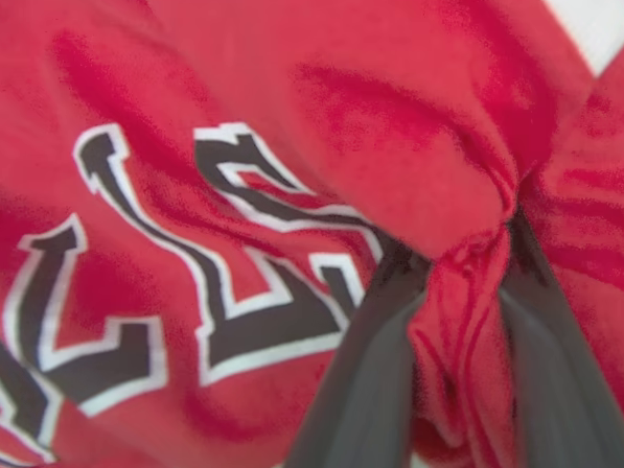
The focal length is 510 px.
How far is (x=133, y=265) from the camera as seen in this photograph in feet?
0.430

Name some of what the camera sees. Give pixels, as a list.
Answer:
- garment (299, 27)

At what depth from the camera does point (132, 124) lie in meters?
0.123

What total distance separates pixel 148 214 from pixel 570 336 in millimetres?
95

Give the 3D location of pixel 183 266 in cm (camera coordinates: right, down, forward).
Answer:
(-2.7, 0.7, 12.5)

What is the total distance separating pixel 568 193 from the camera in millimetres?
90

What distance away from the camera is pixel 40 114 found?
13.6cm

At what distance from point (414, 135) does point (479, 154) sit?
0.039 ft

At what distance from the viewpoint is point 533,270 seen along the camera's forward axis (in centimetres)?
7.6

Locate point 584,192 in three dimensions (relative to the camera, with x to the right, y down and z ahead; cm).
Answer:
(5.2, -0.7, 8.9)

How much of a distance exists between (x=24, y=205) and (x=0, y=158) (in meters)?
0.013

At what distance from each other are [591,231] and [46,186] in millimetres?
128

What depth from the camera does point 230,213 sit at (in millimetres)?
120

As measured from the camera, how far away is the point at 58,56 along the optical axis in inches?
4.96

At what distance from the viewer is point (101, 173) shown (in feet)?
0.423
